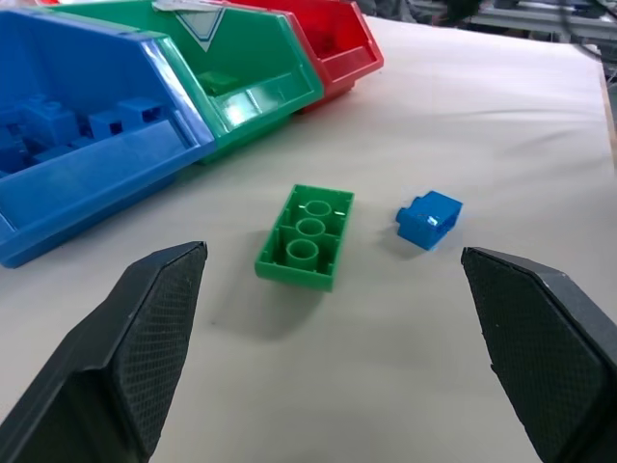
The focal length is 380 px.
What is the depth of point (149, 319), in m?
0.067
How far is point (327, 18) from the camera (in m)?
0.369
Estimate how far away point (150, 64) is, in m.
0.194
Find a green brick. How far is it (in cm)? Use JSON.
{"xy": [301, 253], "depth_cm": 15.9}
